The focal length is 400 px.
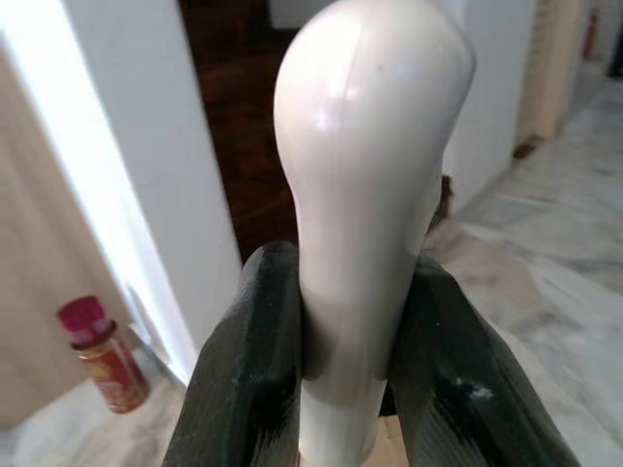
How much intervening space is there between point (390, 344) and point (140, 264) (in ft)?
2.628

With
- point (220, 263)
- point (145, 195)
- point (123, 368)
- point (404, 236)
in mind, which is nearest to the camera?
point (404, 236)

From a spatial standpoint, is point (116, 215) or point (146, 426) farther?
point (146, 426)

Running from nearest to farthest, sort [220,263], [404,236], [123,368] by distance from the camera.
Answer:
[404,236], [220,263], [123,368]

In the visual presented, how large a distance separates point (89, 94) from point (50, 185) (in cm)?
47.6

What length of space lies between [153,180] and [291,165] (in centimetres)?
63.3

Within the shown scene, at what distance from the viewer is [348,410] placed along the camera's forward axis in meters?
0.089

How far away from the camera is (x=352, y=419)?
92mm

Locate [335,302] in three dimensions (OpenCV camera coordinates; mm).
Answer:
(4, 12, 68)

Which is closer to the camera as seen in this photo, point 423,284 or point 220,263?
point 423,284

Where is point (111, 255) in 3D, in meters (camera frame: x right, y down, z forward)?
(-0.487, 0.054, 0.948)

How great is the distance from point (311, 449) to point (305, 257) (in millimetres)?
63

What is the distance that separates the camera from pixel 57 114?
0.728 metres

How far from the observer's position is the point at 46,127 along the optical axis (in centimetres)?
84.8

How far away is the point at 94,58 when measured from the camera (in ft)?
1.731

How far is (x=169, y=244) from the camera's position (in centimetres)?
69.9

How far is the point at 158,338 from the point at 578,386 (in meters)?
1.020

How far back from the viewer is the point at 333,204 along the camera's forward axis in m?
0.060

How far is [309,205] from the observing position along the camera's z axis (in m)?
0.063

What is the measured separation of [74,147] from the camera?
0.749 m

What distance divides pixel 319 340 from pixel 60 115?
0.822 metres

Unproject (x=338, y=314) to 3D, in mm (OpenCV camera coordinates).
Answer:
(4, 14, 70)
